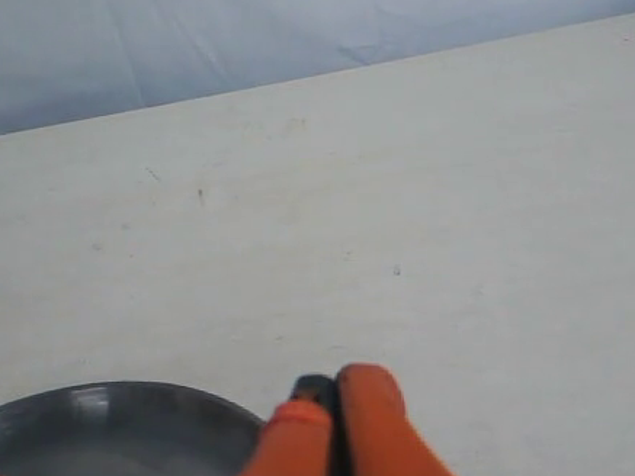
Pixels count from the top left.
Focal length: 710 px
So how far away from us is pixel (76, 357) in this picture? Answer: ~408 millimetres.
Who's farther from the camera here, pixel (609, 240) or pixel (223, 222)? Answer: Pixel (223, 222).
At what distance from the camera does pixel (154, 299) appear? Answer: ~439 millimetres.
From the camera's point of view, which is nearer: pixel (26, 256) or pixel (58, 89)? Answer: Pixel (26, 256).
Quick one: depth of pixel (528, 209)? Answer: ~446 millimetres.
